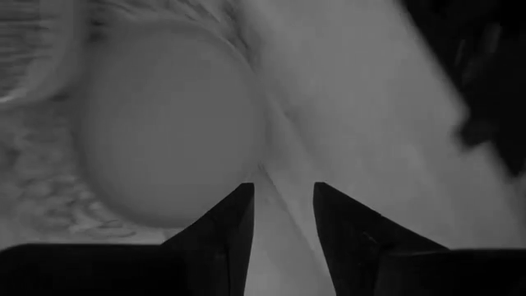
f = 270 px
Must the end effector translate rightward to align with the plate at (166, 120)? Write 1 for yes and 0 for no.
0

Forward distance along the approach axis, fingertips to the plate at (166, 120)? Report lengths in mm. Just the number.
177

